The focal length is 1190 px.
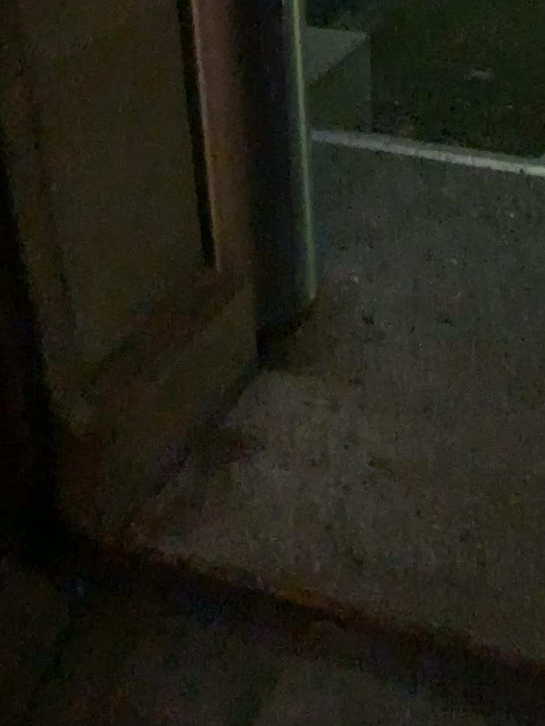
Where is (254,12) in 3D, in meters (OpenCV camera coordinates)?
(-0.03, -0.60, 2.00)

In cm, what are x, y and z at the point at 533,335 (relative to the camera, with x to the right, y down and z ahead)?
(52, -5, 235)

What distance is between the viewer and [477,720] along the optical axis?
1606 millimetres

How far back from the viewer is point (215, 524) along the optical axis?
1.93m

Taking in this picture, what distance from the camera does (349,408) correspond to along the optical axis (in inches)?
85.7

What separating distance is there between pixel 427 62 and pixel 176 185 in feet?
9.57

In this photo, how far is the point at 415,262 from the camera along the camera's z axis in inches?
102

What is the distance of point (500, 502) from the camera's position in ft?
6.30

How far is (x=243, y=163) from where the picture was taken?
211cm

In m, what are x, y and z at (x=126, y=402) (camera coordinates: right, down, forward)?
(-0.23, 0.06, 1.89)

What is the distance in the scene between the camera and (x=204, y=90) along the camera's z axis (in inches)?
77.1

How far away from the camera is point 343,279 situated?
8.42 feet

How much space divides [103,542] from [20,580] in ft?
0.73

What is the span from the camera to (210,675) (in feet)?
5.61
